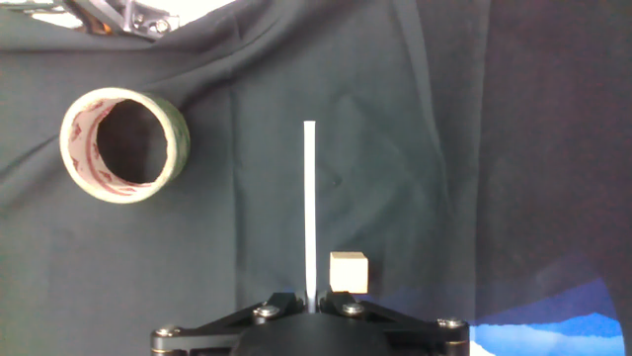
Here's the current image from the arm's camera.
Operator: How far is the point at (250, 35) from me, looking through this camera in mm? Digits only.
Robot: 396
Operator: Who is nearer to the camera, the point at (5, 267) or the point at (88, 187)?
Robot: point at (88, 187)
Operator: What's the depth to the point at (80, 332) in mm? Digits only.
Robot: 398
Operator: How far into the scene is the point at (447, 94), counting from the camera in mm? Digits only.
Robot: 420
Operator: How far is the point at (564, 140) from where the picture was taken in mm? Digits only.
Robot: 429
Operator: Distance of the point at (115, 146) from the lens in mm? Digits only.
Robot: 398
